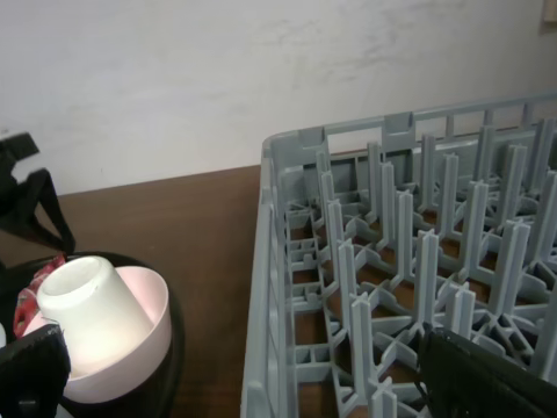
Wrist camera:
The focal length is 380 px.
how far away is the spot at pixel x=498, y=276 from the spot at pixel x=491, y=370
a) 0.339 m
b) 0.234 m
b) 0.234 m
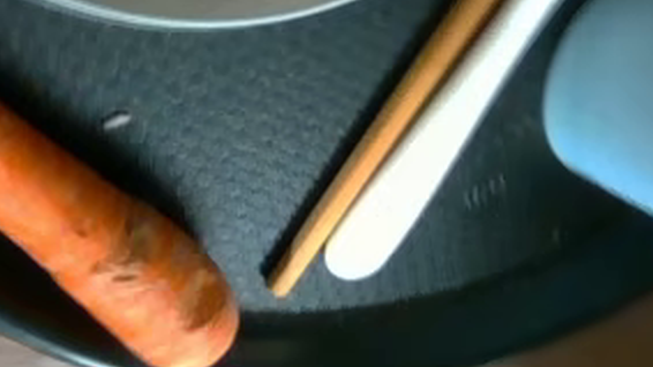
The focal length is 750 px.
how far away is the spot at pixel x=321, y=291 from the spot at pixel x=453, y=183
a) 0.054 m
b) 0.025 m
a) 0.054 m
